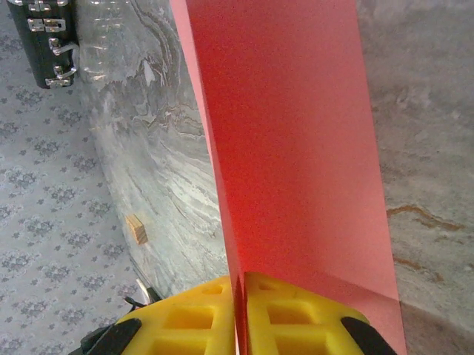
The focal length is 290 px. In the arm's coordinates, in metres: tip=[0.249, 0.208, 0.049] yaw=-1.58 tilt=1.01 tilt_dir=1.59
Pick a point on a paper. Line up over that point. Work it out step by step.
Paper: at (296, 148)
Where the gripper would land: (297, 258)
Offset right in the image ≈ -0.007 m
Offset up in the image ≈ 0.040 m
Image right, in the arm's axes = (cos(yaw), sin(yaw)) = (cos(-1.58), sin(-1.58)) = (-0.009, -1.000)
Image up, in the arm's axes = (-sin(yaw), cos(yaw)) = (1.000, -0.009)
Move = offset right × image right + offset up × image up = -0.007 × (-0.009, -1.000) + 0.040 × (1.000, -0.009) = (0.040, 0.007) m
Target = tip + move = (0.249, 0.208) + (0.040, 0.007) = (0.289, 0.215) m
Length of the move = √(0.040² + 0.007²) = 0.041 m
Lined up already (within 0.02 m)? 0.041 ≥ 0.02, so no
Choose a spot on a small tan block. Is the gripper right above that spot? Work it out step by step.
Small tan block: at (135, 230)
Where the gripper would land: (297, 258)
Offset right in the image ≈ -0.317 m
Offset up in the image ≈ -0.182 m, after correcting for the viewing angle (in raw pixels, the point is above the landing spot)
Image right, in the arm's axes = (cos(yaw), sin(yaw)) = (cos(-1.58), sin(-1.58)) = (-0.009, -1.000)
Image up, in the arm's axes = (-sin(yaw), cos(yaw)) = (1.000, -0.009)
Move = offset right × image right + offset up × image up = -0.317 × (-0.009, -1.000) + (-0.182) × (1.000, -0.009) = (-0.179, 0.319) m
Target = tip + move = (0.249, 0.208) + (-0.179, 0.319) = (0.070, 0.527) m
Length of the move = √((-0.179)² + 0.319²) = 0.366 m
Lined up (within 0.02 m)? 0.366 ≥ 0.02, so no
